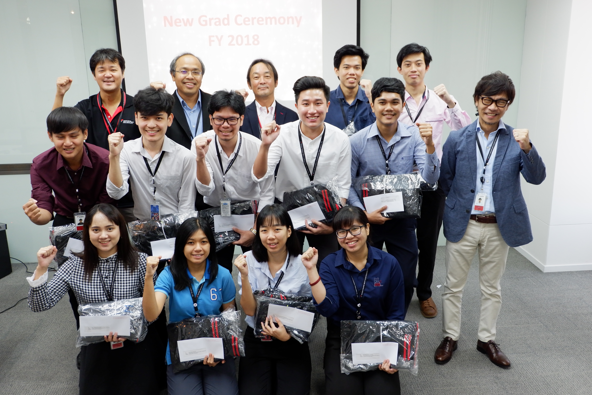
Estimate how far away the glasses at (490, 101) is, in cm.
281.3
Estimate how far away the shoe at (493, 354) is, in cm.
320.1
